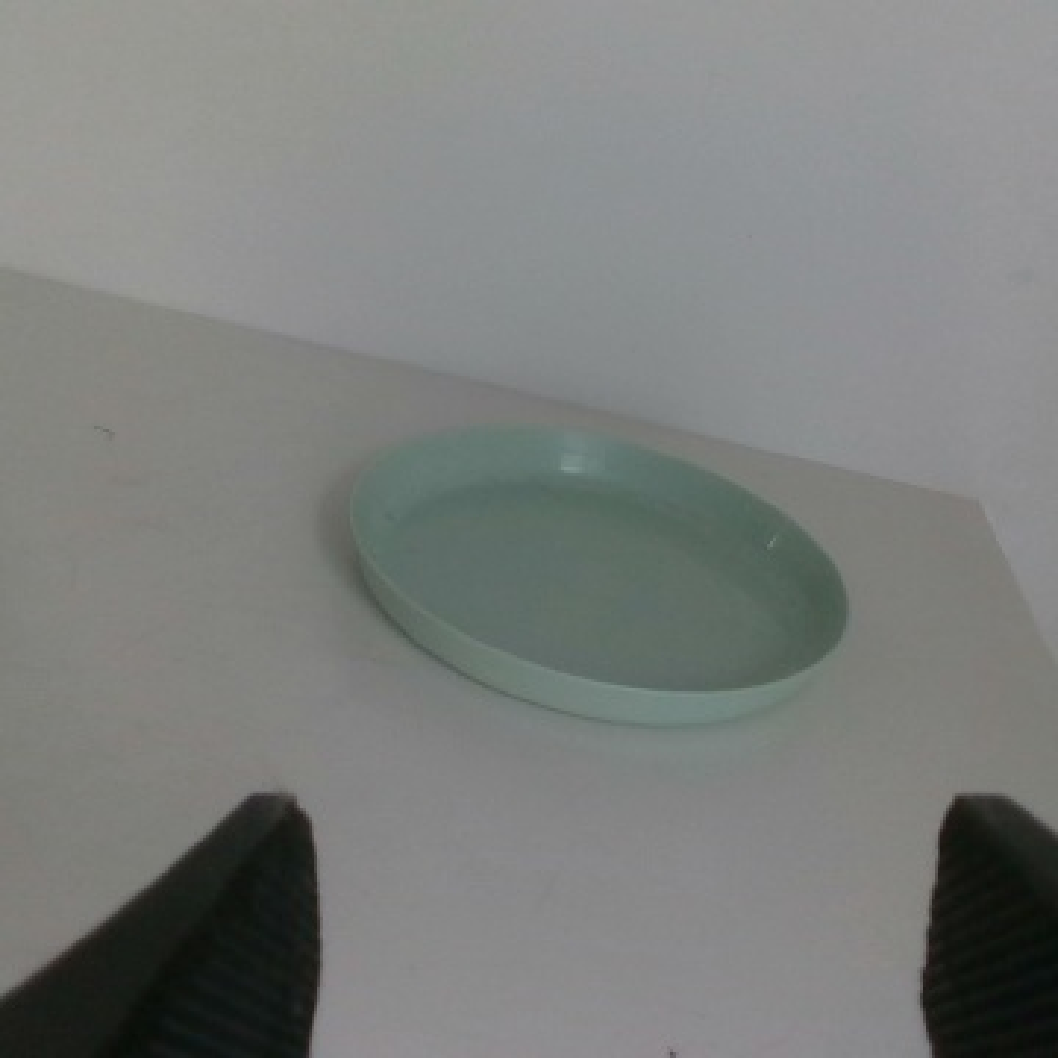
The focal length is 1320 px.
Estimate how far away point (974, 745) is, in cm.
45.7
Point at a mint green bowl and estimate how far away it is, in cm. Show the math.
Location: (586, 571)
Edges: (349, 503), (834, 648)
Size in pixels = √((834 - 349)² + (648 - 503)²) = 506 px
Physical size ≈ 18.2 cm
Depth = focal length × physical size / size in pixels = 1320 × 18.2 / 506 = 47.5 cm
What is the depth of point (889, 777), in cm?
43.0
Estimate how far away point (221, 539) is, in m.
0.472
